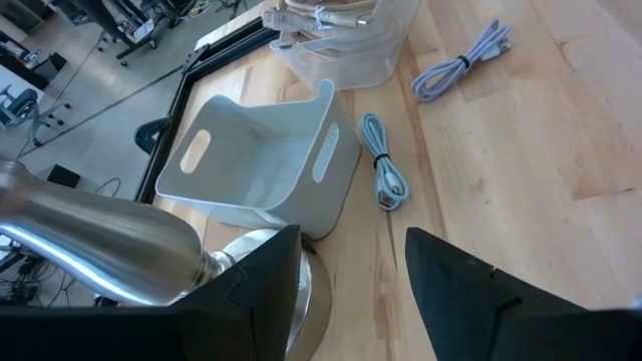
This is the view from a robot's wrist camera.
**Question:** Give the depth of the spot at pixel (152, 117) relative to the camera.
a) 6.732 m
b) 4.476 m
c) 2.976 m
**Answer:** c

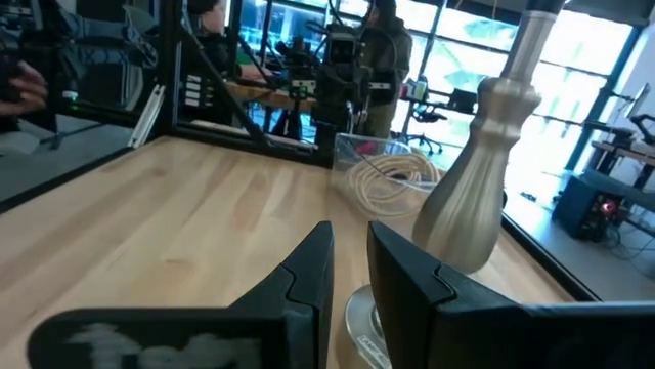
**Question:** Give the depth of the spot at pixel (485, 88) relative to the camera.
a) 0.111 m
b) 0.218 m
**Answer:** b

